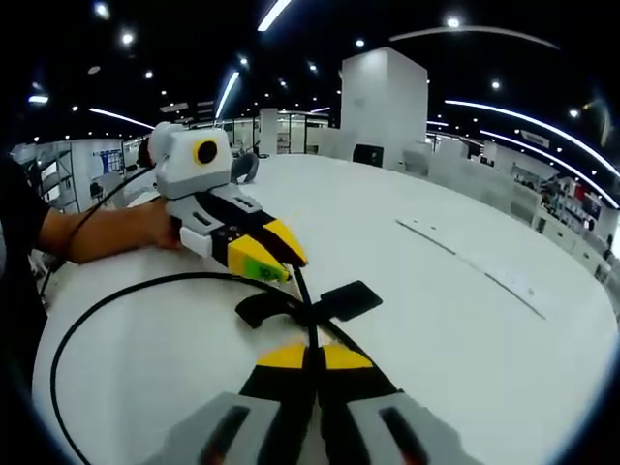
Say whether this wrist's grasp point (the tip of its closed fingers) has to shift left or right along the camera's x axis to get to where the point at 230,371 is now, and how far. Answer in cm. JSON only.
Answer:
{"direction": "left", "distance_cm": 6.3}

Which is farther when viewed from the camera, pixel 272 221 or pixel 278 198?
pixel 278 198

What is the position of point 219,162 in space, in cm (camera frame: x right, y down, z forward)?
(-8.7, -8.2, 16.8)

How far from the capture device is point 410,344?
0.412 ft

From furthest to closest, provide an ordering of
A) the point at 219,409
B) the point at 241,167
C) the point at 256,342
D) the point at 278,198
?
the point at 241,167 > the point at 278,198 > the point at 256,342 > the point at 219,409

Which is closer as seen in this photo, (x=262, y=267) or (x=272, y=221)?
(x=262, y=267)

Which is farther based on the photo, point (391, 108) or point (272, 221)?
point (391, 108)

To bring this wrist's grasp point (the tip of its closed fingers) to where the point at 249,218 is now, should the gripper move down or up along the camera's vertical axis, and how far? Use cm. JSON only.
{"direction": "up", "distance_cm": 8.2}

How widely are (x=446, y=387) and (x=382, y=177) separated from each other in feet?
2.649

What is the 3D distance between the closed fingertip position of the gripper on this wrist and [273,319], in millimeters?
45

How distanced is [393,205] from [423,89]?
345.6 centimetres

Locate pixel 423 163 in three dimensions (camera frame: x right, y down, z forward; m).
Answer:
(1.334, -1.015, 2.024)

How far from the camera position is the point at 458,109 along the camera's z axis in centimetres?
344.1

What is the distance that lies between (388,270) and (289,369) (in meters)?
0.163

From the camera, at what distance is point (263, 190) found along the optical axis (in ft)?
1.609

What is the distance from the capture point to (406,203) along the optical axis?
44.6cm

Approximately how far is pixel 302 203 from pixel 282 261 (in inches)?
9.67

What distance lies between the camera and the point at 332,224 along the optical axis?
0.310 metres

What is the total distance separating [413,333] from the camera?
0.440ft

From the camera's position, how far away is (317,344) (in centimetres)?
12.5

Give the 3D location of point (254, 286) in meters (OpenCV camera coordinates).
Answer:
(-0.052, 0.035, 0.180)

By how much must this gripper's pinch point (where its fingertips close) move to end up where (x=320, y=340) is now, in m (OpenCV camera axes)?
(-0.005, 0.008, 0.004)

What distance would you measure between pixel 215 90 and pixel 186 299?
600.5 cm

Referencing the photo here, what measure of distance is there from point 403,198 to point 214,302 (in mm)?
500

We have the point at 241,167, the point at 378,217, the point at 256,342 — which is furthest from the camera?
the point at 241,167

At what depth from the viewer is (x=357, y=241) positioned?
0.863 feet

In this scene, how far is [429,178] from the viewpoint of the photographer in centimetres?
200.5
